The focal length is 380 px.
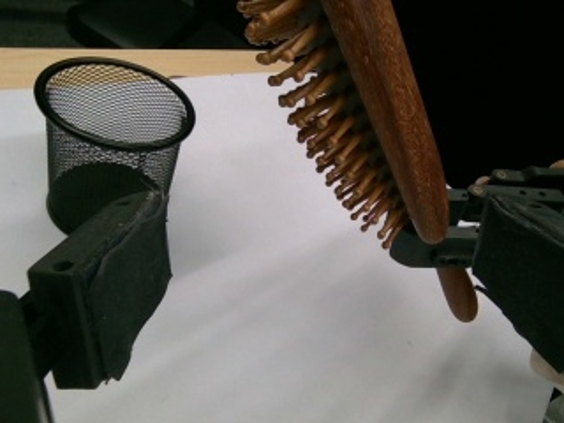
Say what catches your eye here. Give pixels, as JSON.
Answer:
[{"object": "black mesh cup", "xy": [111, 133]}]

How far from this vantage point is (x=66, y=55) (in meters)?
0.441

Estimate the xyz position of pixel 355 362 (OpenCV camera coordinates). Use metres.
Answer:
(0.056, 0.115, 0.289)

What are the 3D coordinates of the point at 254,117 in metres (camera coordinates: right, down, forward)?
(-0.032, -0.113, 0.462)

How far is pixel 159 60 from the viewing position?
50.7 cm

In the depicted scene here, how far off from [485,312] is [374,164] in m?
0.331

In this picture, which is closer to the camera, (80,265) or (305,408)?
(80,265)

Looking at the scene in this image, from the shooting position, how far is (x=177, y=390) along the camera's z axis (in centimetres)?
23.2

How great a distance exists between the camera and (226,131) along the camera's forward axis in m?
0.424

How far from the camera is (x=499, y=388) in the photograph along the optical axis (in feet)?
1.067

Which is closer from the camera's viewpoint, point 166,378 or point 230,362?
point 166,378

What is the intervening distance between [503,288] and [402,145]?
0.162 ft

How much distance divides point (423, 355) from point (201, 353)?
0.187 metres

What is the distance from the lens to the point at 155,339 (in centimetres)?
24.7

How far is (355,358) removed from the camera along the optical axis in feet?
0.957

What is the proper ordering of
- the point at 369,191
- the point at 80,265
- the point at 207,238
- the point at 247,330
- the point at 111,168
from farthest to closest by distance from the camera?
the point at 207,238 > the point at 247,330 > the point at 111,168 > the point at 369,191 > the point at 80,265

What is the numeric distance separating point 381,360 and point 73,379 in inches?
10.58

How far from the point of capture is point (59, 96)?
0.794 feet
